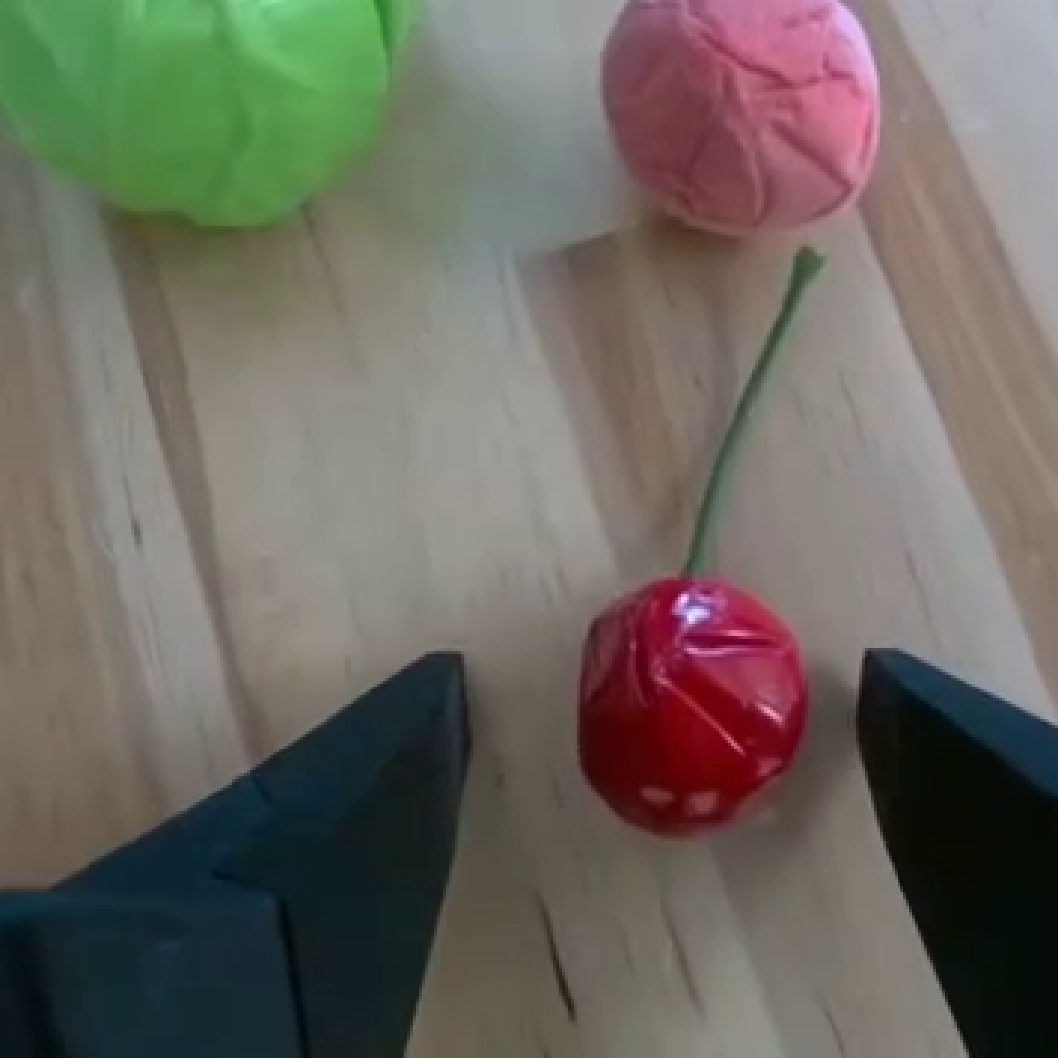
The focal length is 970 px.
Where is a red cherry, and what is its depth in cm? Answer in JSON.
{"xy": [693, 685], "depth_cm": 9.4}
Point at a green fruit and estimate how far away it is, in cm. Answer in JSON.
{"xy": [191, 93], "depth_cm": 9.0}
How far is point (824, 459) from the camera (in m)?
0.12
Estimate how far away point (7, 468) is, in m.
0.11
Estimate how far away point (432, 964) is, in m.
0.11
